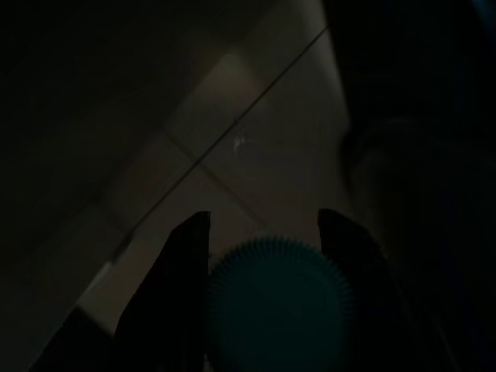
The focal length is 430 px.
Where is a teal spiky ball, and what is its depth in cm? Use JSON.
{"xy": [277, 298], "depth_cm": 7.7}
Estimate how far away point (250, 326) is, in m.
0.075
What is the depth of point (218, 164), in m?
0.639
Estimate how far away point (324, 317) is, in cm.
7.5
